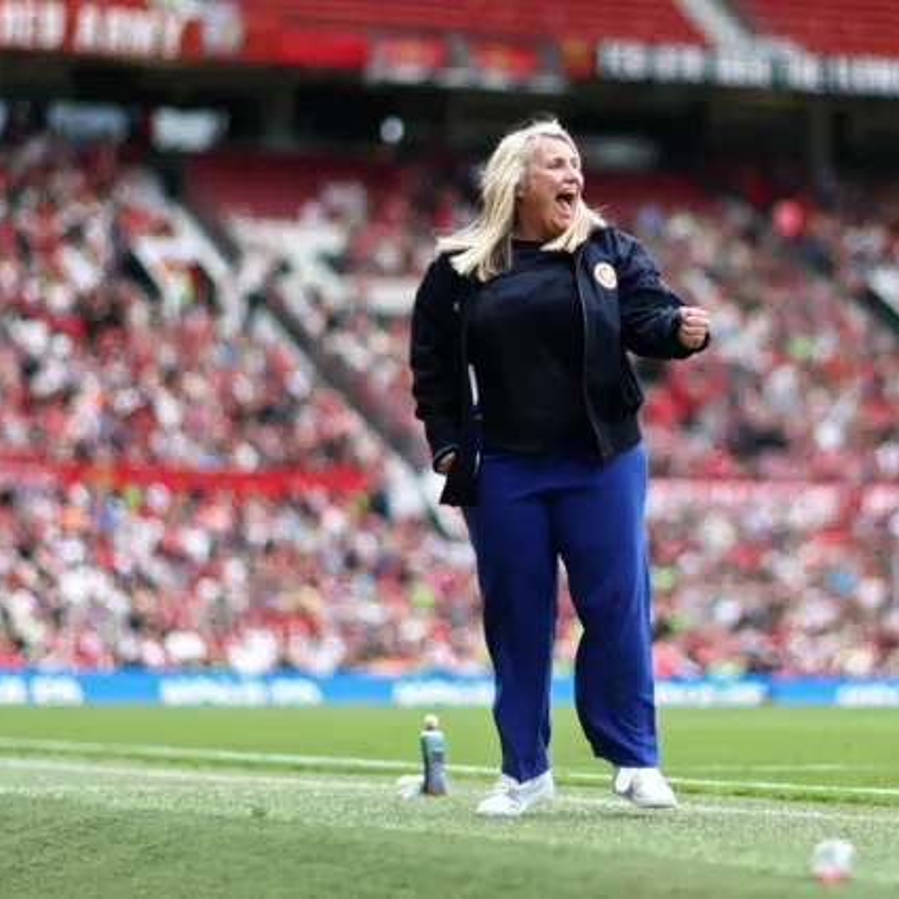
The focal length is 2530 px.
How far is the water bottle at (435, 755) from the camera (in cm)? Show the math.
Edges: (432, 714), (434, 796)
Actual size ≈ 26.6 cm
Size in the image = √((434 - 432)² + (796 - 714)²) = 82 px
Distance = focal length × actual size / size in the image = 2530 × 26.6 / 82 = 820.7 cm
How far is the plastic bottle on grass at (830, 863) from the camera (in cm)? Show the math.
Edges: (832, 838), (832, 883)
Actual size ≈ 8.7 cm
Size in the image = 883 - 838 = 45 px
Distance = focal length × actual size / size in the image = 2530 × 8.7 / 45 = 489.1 cm
